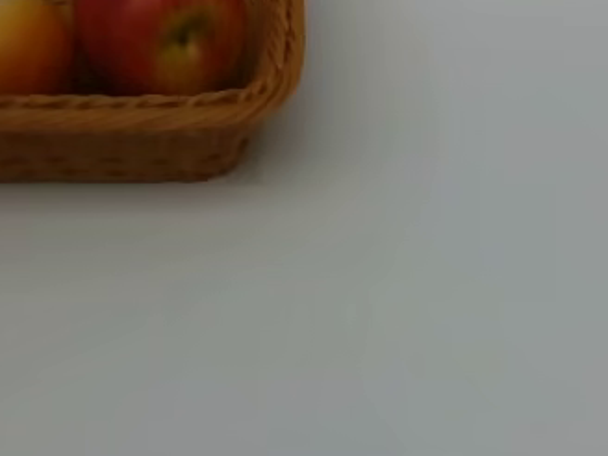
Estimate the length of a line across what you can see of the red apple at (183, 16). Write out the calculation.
Real size ~ 8.3 cm
Edge pixels: (76, 16), (247, 16)
Size in the image = 247 - 76 = 171 px
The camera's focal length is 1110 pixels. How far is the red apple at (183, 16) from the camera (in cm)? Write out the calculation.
Depth = focal length * real size / size in the image = 1110 * 8.3 / 171 = 53.9 cm
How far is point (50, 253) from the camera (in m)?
0.532
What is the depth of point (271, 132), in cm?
58.7
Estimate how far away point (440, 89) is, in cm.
60.7
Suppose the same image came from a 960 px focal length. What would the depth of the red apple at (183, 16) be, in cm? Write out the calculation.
Depth = focal length * real size / size in the image = 960 * 8.3 / 171 = 46.6 cm
